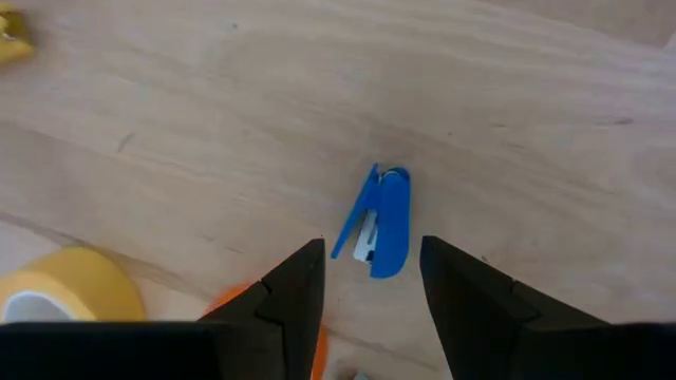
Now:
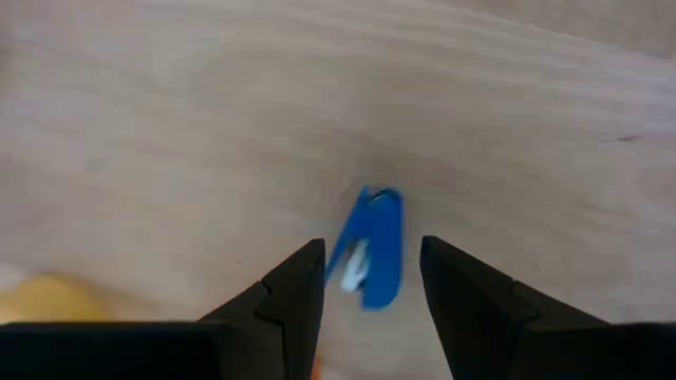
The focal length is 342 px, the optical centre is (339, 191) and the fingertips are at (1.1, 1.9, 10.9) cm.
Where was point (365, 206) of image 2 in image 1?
[376, 182]
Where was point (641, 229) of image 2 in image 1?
[638, 208]
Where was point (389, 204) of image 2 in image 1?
[398, 181]
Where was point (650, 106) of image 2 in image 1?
[649, 91]
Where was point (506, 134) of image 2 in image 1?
[509, 117]
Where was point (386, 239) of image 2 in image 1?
[394, 214]
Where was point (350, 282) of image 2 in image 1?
[361, 250]
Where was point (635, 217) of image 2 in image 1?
[632, 197]
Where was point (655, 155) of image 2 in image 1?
[651, 138]
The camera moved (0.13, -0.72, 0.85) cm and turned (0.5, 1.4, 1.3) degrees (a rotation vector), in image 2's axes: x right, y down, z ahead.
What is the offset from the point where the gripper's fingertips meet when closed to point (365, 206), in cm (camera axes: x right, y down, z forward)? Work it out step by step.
Same point in image 1: (376, 182)
Lens distortion: small
Corrected for the turn = (376, 182) rotated by (-0.5, -1.4, -1.3) degrees = (367, 184)
Shift in y = 184 − 206 = -22 px
Pixels from centre = 184 − 191 = -7 px
Depth = (focal length × move down − pixels from centre × move ahead) ÷ shift = (342 × (-0.72) − (-7) × 0.85) ÷ (-22) = (-246.24 − (-5.95)) ÷ (-22) = -240.29 ÷ (-22) = 10.9 cm
Right of the camera = (x − centre x) × depth ÷ focal length = (365 − 339) × 10.9 ÷ 342 = 0.8 cm
Down from the camera = (y − centre y) × depth ÷ focal length = (206 − 191) × 10.9 ÷ 342 = 0.5 cm
From the fingertips = (right, down, depth) − fingertips = (0.8, 0.5, 10.9) − (1.1, 1.9, 10.9) = (-0.3, -1.4, 0.0) cm
Between the fingers? maybe
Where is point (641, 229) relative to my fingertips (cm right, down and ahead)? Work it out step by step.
Same point in image 1: (638, 208)
Lens distortion: small
Corrected for the turn = (638, 208) rotated by (-0.5, -1.4, -1.3) degrees = (624, 204)
Shift in y = 204 − 229 = -25 px
Pixels from centre = 204 − 191 = 13 px
Depth = (focal length × move down − pixels from centre × move ahead) ÷ shift = (342 × (-0.72) − 13 × 0.85) ÷ (-25) = (-246.24 − 11.05) ÷ (-25) = -257.29 ÷ (-25) = 10.3 cm
Right of the camera = (x − centre x) × depth ÷ focal length = (641 − 339) × 10.3 ÷ 342 = 9.1 cm
Down from the camera = (y − centre y) × depth ÷ focal length = (229 − 191) × 10.3 ÷ 342 = 1.1 cm
From the fingertips = (right, down, depth) − fingertips = (9.1, 1.1, 10.3) − (1.1, 1.9, 10.9) = (8.0, -0.8, -0.6) cm
Between the fingers? no
